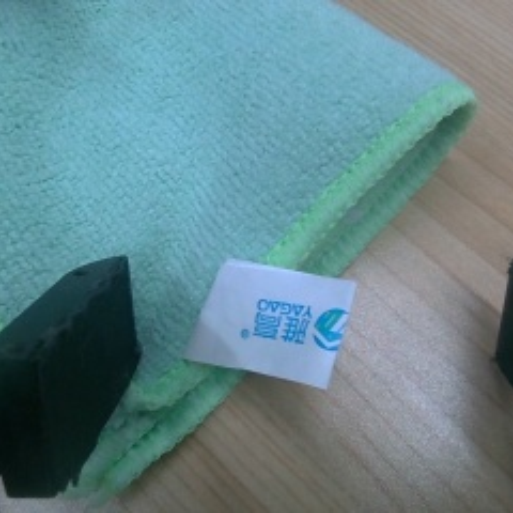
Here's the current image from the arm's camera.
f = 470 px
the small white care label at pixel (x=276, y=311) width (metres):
0.029
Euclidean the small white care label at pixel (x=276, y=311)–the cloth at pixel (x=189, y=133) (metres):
0.042
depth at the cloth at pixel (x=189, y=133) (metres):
0.098
